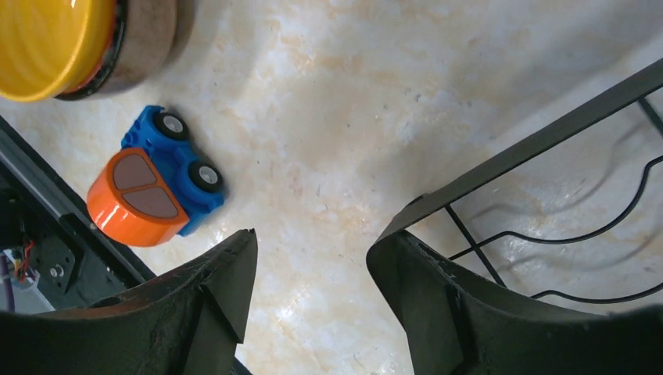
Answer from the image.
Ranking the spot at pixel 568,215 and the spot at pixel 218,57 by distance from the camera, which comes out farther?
spot at pixel 218,57

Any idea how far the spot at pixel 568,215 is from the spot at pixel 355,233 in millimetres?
121

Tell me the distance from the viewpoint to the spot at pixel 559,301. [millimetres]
185

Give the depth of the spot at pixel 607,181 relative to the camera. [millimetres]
166

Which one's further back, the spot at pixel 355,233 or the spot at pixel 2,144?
spot at pixel 2,144

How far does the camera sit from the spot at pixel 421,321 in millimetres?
106

